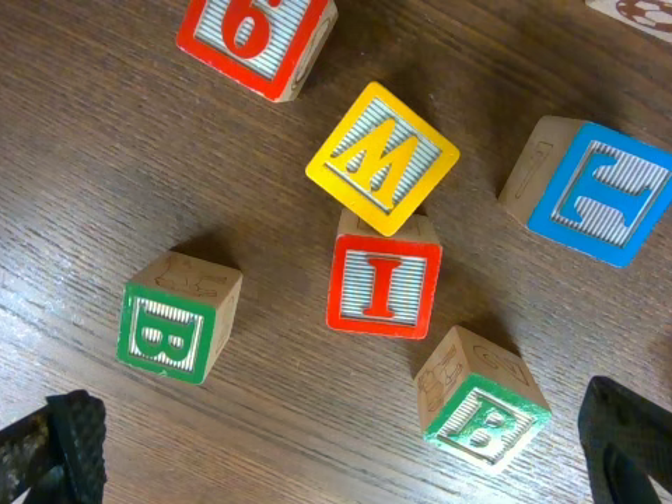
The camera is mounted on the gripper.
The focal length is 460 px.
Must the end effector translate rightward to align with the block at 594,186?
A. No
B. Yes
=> B
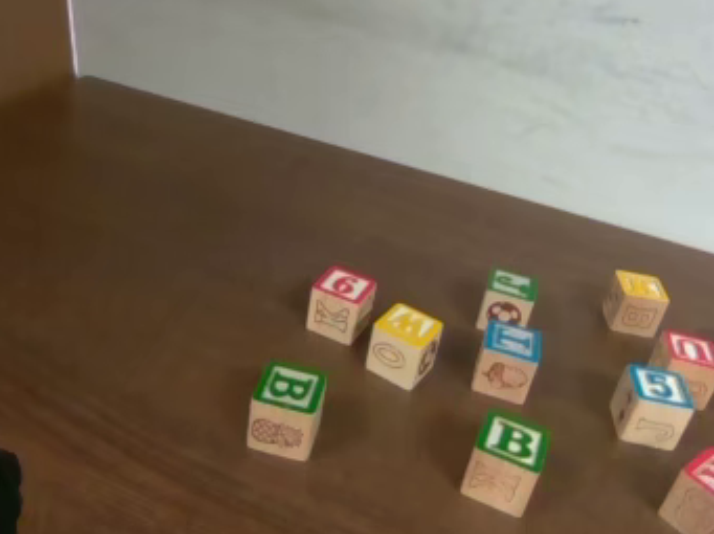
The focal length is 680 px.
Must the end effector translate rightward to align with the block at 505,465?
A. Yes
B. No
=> A
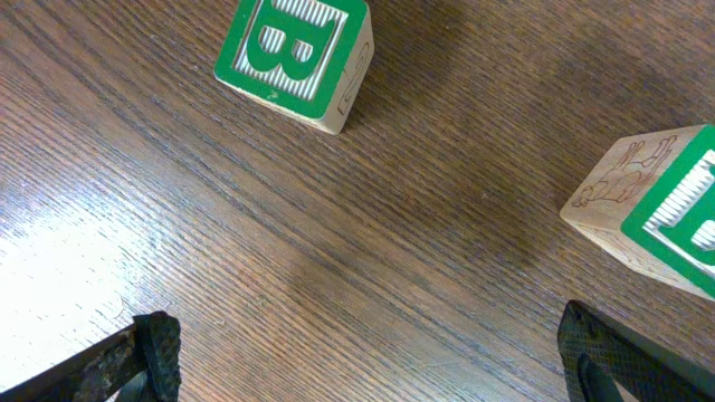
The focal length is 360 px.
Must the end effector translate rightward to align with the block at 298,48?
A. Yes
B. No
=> B
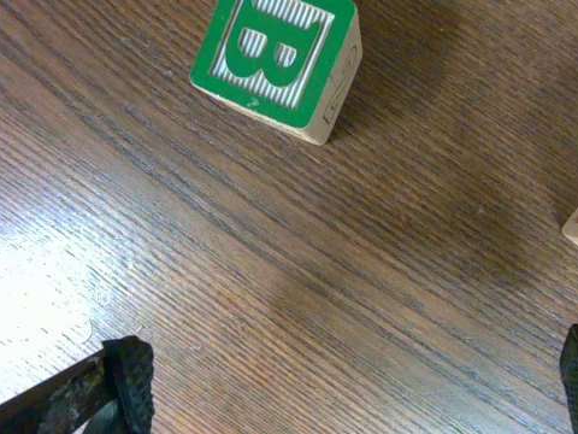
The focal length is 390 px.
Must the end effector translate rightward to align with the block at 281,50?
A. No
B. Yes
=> A
